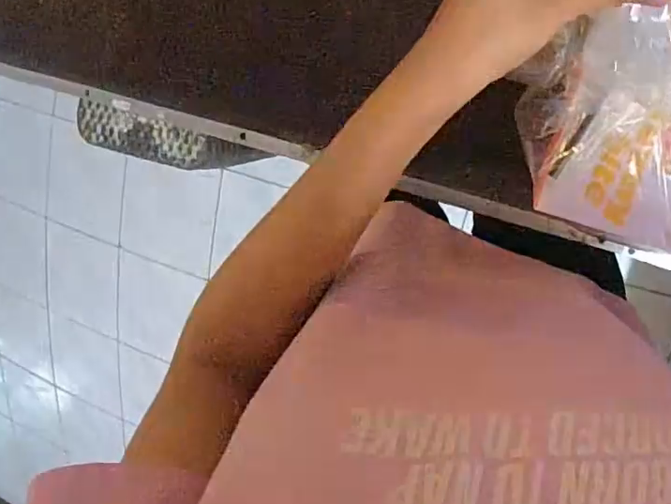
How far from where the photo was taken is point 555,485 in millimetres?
183

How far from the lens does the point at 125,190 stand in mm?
1433

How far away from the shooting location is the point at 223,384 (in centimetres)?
26.2

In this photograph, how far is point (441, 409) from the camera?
209 mm
